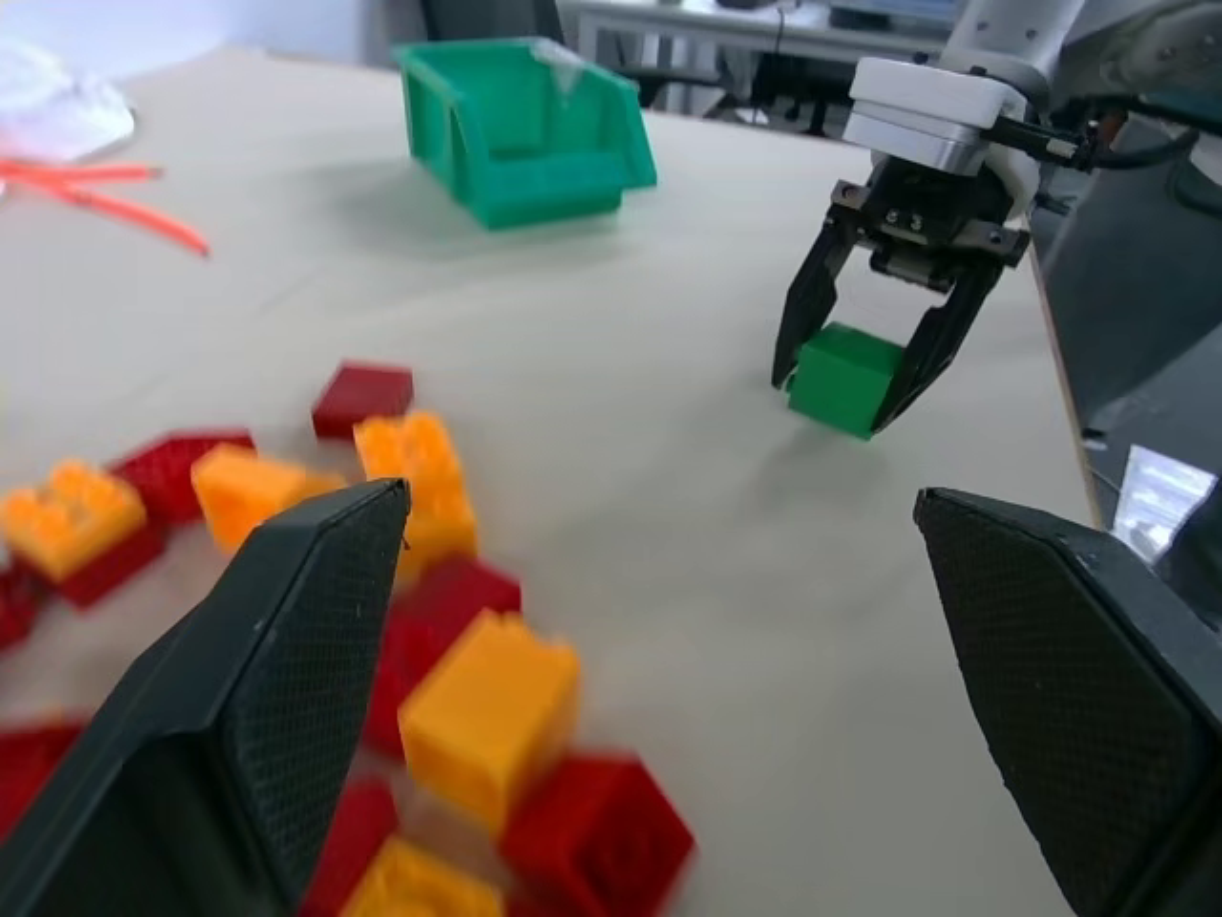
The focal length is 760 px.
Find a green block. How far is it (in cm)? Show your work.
Pixel: (846, 363)
Edges: (825, 422), (860, 331)
Span in pixels = √((860 − 825)² + (422 − 331)²) = 97 px
Actual span ≈ 4.4 cm
Distance = focal length × actual span / span in pixels = 760 × 4.4 / 97 = 34.5 cm
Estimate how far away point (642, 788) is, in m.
0.180
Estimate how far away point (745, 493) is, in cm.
30.4
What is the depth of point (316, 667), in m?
0.070
